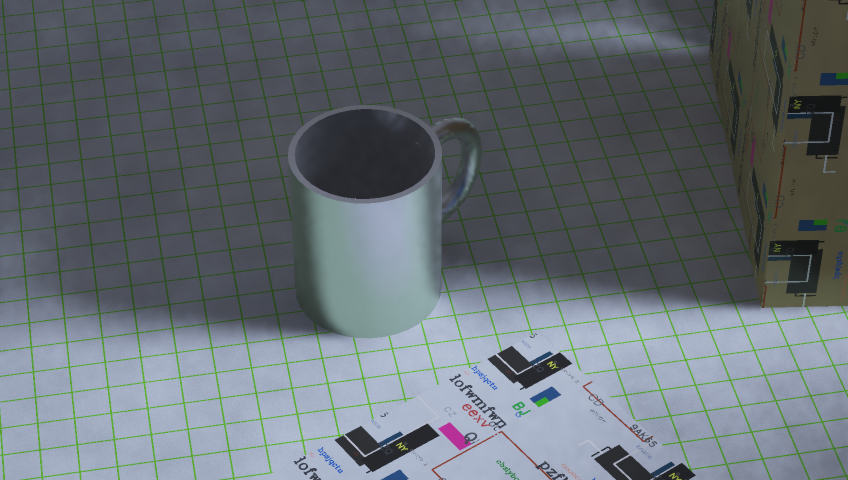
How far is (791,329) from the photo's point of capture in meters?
1.016

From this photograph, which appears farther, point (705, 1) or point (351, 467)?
point (705, 1)

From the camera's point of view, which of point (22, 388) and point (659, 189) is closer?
point (22, 388)

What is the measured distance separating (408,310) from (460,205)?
0.067m

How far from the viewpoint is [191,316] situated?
1.024 meters

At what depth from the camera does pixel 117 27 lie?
3.901 feet

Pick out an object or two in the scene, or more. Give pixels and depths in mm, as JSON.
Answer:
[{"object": "mug", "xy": [374, 240], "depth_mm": 973}]

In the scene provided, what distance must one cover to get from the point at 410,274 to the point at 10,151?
0.240 metres

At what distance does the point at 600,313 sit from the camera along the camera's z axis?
102.4 cm

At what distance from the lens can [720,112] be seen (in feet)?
3.715

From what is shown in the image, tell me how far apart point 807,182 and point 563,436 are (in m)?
0.154

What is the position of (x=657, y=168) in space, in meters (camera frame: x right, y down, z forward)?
(0.116, -0.035, 1.101)

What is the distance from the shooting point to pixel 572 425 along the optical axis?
3.188 ft

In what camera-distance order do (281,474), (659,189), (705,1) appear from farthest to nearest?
(705,1), (659,189), (281,474)

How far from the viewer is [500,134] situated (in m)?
1.121

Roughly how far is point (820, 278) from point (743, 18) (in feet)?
0.435

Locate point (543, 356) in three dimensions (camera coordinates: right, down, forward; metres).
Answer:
(0.054, 0.053, 1.003)

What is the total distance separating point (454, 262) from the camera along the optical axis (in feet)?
3.446
